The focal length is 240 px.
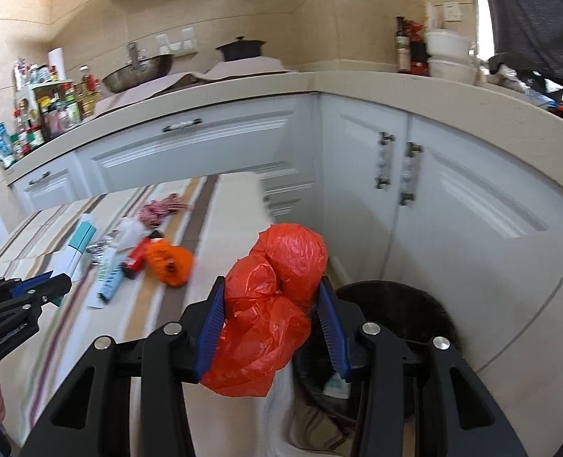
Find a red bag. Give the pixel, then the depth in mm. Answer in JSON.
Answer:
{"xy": [273, 303], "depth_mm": 101}

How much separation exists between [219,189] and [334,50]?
669mm

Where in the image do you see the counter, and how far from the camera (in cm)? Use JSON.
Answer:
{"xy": [233, 188], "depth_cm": 40.0}

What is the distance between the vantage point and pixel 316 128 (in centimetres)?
72.4

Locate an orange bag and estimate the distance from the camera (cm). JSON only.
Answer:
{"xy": [168, 262], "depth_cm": 20.8}

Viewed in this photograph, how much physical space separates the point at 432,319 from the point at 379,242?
0.793 ft

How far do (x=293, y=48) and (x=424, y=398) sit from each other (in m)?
1.355

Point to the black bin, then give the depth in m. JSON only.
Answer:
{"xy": [403, 322], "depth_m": 0.407}

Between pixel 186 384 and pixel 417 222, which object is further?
pixel 417 222

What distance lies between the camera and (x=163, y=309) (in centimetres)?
20.0

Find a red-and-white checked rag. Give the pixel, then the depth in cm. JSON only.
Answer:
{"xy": [163, 210], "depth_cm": 32.4}

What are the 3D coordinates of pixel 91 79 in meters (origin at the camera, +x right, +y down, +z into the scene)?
(-0.810, -0.634, 0.643)

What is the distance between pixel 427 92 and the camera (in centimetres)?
25.3

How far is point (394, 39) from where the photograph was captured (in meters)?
0.628

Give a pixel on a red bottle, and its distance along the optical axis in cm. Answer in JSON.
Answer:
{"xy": [138, 259], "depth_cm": 23.7}

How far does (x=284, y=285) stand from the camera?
0.360ft

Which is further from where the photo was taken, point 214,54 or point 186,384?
point 214,54

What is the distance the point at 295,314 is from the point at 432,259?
1.244 ft

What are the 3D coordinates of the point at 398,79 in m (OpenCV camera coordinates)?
(0.188, -0.233, 0.299)

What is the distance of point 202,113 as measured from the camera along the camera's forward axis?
610mm

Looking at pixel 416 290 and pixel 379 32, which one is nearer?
pixel 416 290

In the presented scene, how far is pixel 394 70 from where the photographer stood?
69.1 cm

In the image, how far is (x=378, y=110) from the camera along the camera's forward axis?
415 mm
